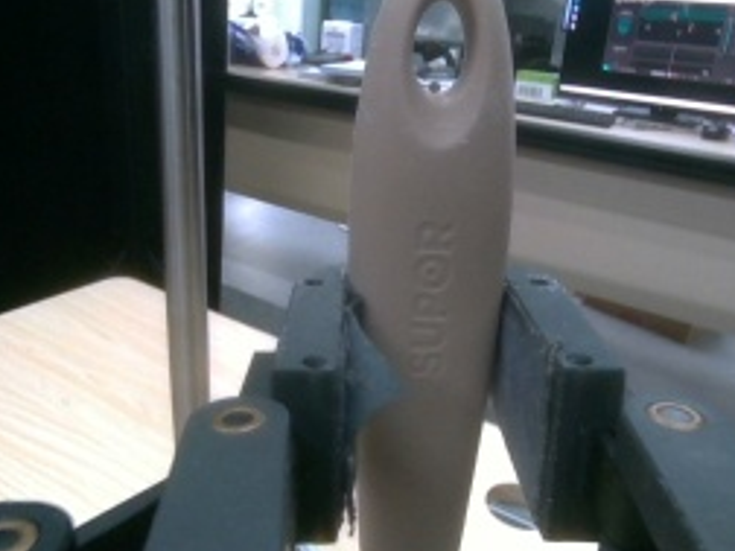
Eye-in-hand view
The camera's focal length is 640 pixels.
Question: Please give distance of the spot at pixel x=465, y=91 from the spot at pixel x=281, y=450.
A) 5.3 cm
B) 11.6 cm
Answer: A

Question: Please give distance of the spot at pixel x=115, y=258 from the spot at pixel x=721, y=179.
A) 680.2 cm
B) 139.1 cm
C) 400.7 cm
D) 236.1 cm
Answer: B

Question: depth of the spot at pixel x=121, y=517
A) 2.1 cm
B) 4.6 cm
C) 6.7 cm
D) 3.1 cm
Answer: C

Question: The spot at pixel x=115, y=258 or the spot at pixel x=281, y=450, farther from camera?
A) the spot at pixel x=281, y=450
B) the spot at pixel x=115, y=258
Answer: B

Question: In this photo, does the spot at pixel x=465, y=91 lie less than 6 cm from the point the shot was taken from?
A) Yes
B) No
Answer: B

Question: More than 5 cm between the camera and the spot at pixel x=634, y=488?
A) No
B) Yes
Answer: B

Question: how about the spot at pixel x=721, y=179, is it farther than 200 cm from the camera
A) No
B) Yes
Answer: A

